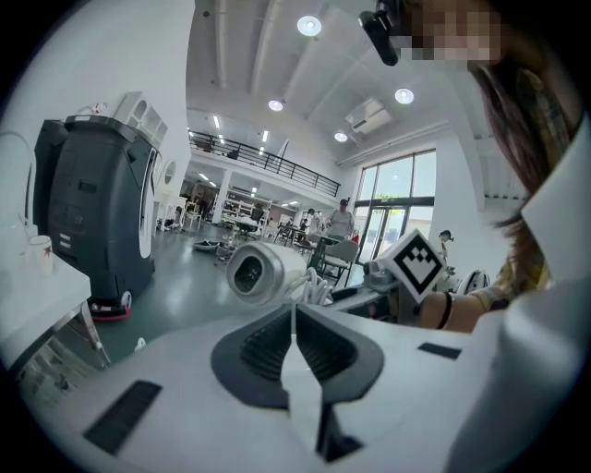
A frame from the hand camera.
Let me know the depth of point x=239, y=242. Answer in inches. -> 129.8 inches from the camera.
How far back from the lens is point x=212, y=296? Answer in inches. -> Around 41.6 inches.
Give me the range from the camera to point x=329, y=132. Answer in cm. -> 540.5 centimetres or so.
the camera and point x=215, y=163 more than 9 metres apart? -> No.
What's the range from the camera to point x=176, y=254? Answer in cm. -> 151.2 centimetres, roughly.
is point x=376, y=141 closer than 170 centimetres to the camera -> No.
